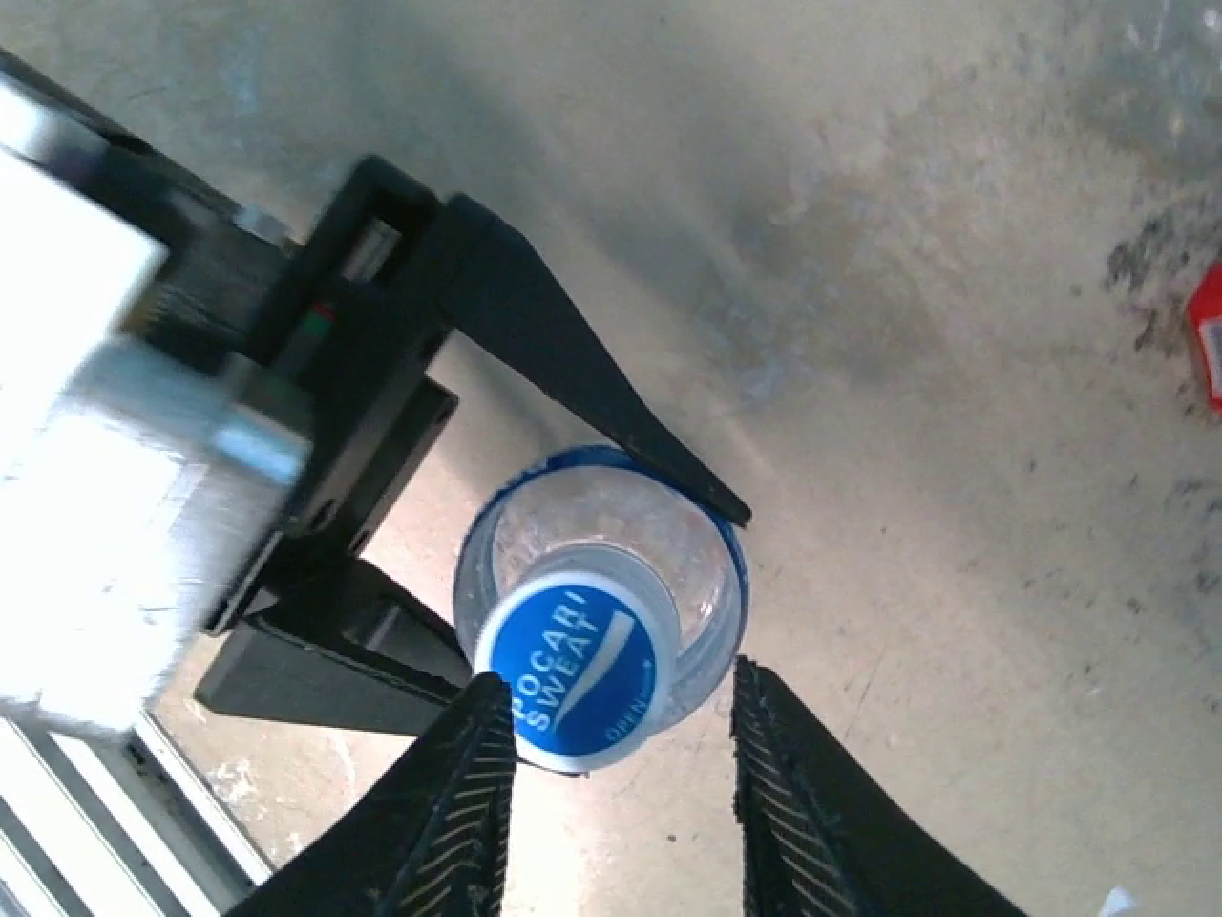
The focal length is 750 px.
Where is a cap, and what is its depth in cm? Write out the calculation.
Location: (583, 654)
Endpoints: (535, 579), (627, 753)
Apparent size = sqrt((627 - 535)**2 + (753 - 579)**2) = 197 px
True size ~ 3.1 cm
Distance from the camera = focal length * true size / apparent size = 750 * 3.1 / 197 = 11.8 cm
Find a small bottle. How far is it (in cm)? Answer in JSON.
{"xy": [600, 587], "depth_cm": 11.6}
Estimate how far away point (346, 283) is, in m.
0.139
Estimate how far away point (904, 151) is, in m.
0.270
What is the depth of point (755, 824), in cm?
8.4
